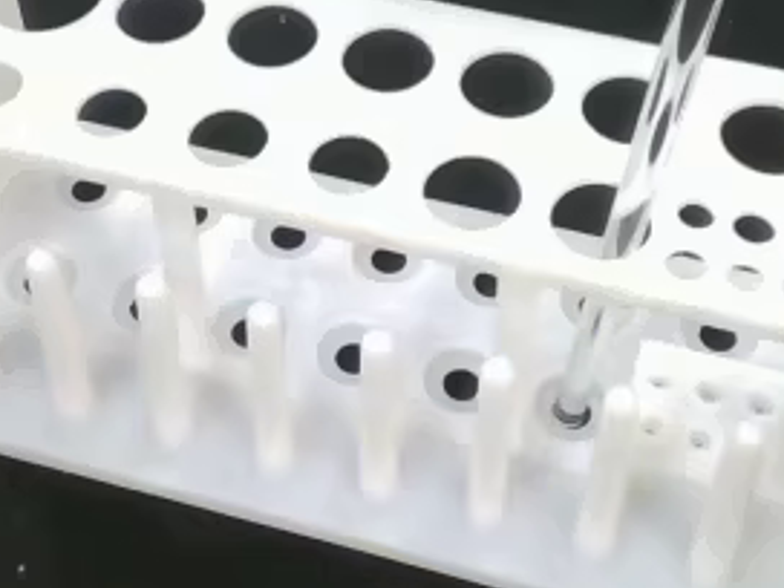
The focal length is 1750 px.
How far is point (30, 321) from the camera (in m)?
0.458
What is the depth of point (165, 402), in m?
0.424
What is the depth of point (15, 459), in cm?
44.3
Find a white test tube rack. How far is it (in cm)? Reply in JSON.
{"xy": [148, 318], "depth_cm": 39.7}
